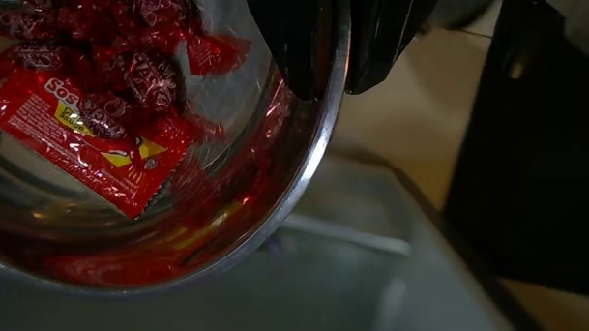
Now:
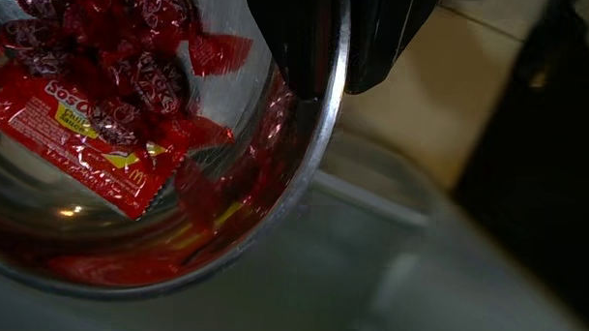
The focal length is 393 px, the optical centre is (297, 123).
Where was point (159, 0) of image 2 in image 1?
moved
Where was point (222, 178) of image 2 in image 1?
moved
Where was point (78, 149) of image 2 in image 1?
moved
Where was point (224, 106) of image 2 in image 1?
moved
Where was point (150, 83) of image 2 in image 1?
moved
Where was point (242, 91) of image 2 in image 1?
moved
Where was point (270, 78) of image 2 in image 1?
moved
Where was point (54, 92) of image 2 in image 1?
moved
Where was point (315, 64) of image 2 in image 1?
on the gripper
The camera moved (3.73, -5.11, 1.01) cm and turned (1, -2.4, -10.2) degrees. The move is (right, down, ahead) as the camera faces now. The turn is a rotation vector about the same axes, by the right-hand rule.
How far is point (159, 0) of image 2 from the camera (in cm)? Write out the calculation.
In image 1: it moved, so can't triangulate
Depth by eye ≈ 14.6 cm
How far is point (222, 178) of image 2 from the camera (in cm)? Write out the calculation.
In image 1: it moved, so can't triangulate
Depth by eye ≈ 15.1 cm
